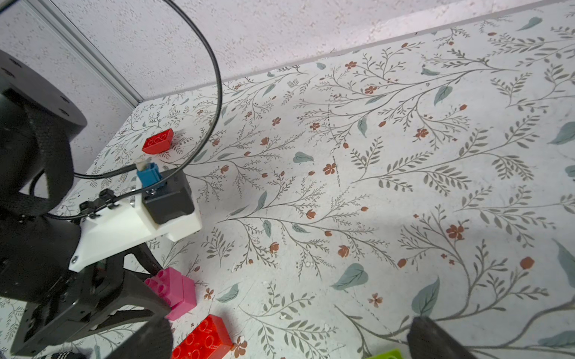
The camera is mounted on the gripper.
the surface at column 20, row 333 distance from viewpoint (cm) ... 17.0
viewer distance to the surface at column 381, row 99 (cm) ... 33.9
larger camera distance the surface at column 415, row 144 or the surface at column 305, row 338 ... surface at column 415, row 144
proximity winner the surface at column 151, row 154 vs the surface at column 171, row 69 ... surface at column 151, row 154
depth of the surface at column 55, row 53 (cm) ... 62.4
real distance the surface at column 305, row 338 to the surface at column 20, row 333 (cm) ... 20.6
